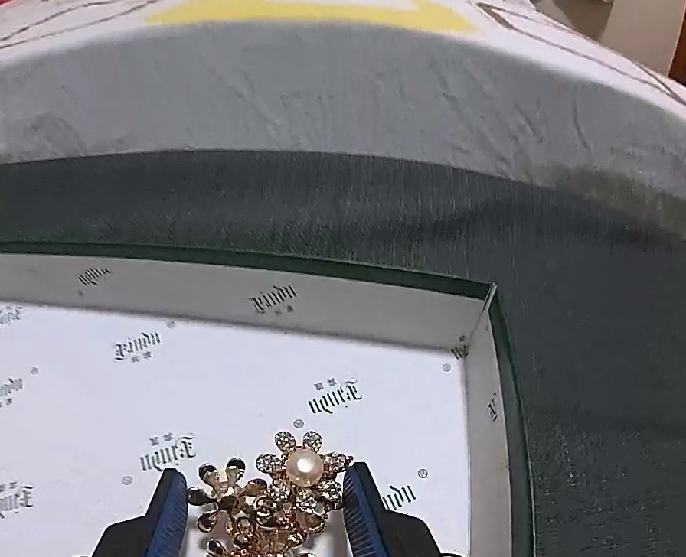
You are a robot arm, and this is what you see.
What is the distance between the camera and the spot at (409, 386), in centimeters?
16.3 centimeters
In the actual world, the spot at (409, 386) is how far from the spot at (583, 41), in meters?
0.488 meters
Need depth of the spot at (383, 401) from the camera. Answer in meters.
0.158 meters
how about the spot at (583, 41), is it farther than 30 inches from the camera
no
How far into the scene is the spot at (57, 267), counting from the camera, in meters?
0.164 meters
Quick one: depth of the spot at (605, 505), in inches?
5.5 inches
